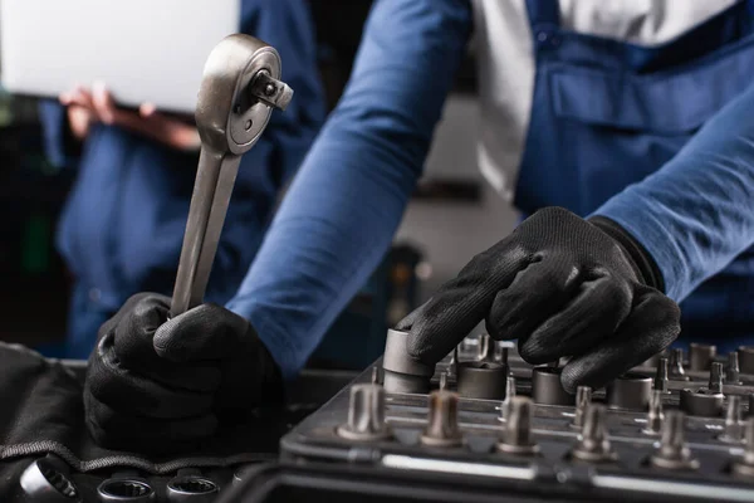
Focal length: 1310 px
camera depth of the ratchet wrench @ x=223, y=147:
712 mm
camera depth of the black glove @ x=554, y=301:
722 mm
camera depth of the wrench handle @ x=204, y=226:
737 mm
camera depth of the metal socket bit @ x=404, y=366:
738 mm
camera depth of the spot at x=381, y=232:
1060 mm
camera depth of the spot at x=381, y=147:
1083 mm
